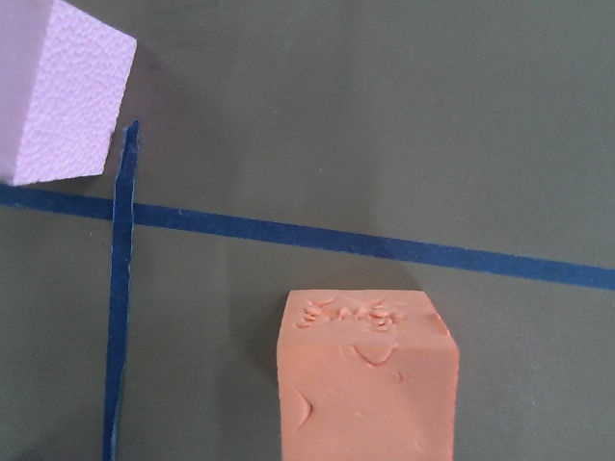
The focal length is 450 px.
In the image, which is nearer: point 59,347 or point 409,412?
point 409,412

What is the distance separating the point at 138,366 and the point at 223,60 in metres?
0.148

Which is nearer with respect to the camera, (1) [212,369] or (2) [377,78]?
(2) [377,78]

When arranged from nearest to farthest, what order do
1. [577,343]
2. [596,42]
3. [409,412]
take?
[409,412], [596,42], [577,343]

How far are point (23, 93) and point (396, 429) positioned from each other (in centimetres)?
16.2

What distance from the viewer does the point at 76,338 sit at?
21.6 centimetres

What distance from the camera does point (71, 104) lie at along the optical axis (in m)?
0.159

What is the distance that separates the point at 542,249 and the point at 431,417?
9.6 cm

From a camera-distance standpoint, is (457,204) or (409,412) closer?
(409,412)

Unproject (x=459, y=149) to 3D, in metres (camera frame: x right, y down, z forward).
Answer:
(0.065, -0.035, 0.193)

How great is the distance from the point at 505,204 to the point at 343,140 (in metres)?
0.076

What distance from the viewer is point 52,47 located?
5.45 inches

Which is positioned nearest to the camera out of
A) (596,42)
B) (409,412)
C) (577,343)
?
(409,412)

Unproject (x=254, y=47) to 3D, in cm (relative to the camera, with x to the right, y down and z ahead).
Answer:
(-2.3, -7.7, 19.0)

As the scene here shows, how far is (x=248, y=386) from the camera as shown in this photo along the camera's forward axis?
0.217 meters

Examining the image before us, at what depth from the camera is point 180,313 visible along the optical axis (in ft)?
0.694

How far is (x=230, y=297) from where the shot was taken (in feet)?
0.686

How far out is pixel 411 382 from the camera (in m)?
0.150

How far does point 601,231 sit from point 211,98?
181mm

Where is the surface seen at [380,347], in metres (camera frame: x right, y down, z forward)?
(0.024, 0.039, 0.149)

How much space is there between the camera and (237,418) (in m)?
0.220

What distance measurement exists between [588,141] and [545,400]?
121 mm

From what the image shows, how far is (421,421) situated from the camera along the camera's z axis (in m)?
0.152
